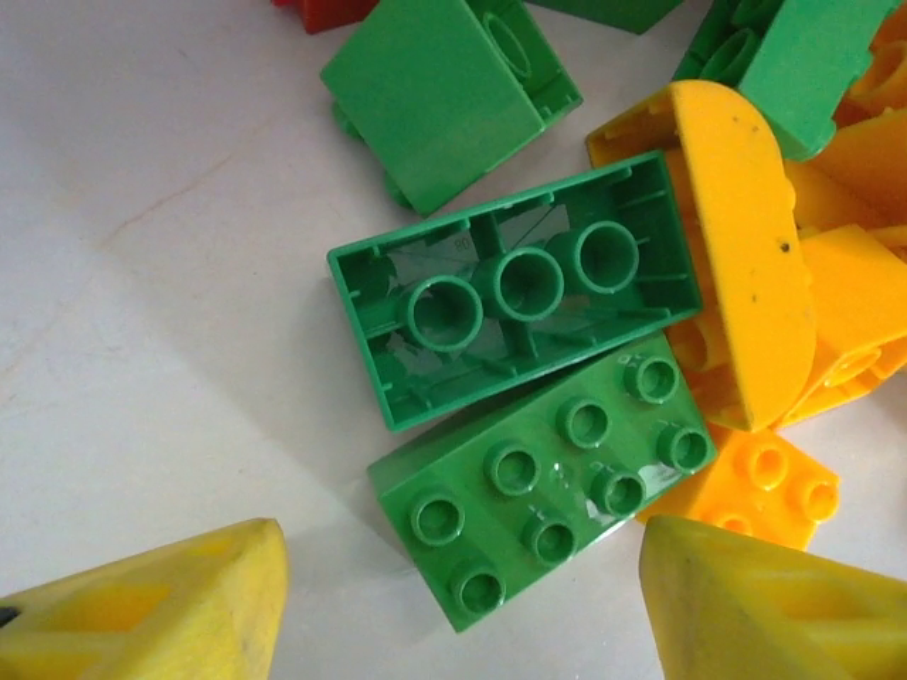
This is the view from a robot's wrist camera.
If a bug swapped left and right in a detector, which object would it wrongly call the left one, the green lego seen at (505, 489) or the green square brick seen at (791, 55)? The green square brick.
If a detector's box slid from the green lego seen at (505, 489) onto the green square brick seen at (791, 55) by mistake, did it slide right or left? Right.
